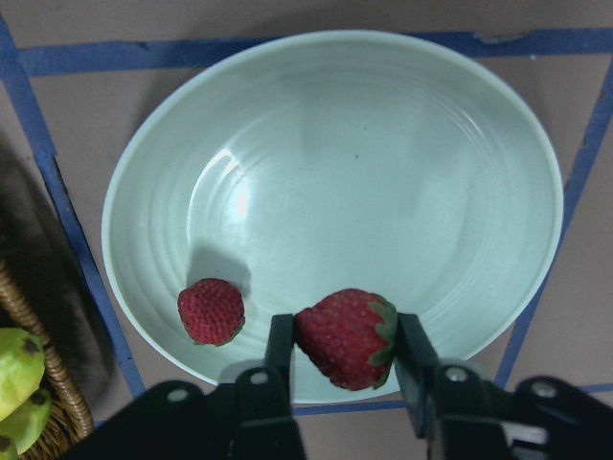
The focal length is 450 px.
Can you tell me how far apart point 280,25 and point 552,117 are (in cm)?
12.0

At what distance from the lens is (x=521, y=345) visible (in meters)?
0.280

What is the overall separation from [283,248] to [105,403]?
0.559 feet

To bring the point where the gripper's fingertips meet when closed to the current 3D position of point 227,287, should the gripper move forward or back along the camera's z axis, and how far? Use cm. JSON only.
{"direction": "forward", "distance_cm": 5.4}

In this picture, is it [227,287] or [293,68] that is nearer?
[293,68]

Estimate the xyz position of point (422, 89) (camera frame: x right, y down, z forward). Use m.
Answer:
(0.040, -0.052, 0.166)

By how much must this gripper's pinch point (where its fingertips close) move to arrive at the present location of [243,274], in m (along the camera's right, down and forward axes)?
(-0.046, -0.016, 0.063)

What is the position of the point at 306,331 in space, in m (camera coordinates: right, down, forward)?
(-0.002, 0.032, 0.140)

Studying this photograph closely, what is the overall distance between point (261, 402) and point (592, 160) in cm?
18.7

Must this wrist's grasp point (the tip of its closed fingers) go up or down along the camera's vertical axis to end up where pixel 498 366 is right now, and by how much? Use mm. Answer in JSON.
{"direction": "down", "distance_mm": 51}

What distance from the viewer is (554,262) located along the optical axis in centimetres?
24.0

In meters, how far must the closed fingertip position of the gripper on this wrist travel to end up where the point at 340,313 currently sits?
0.026

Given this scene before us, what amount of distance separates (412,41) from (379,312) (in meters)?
0.086

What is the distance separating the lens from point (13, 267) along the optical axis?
215 millimetres

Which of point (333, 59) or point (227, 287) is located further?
point (227, 287)

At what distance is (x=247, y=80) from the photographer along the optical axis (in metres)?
0.153

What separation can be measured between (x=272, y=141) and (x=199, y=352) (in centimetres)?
11.9

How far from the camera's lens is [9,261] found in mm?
212

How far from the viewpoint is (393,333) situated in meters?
0.138

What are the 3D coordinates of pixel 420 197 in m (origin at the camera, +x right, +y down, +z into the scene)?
(0.048, -0.014, 0.203)

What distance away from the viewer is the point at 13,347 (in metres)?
0.173

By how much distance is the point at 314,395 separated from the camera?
25.3 cm

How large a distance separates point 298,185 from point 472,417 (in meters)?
0.126

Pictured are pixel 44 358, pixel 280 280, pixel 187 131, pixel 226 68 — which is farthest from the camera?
pixel 280 280

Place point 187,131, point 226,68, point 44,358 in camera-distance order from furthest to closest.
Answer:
point 44,358 > point 187,131 > point 226,68

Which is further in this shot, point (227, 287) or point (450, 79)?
point (227, 287)

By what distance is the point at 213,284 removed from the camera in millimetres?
211
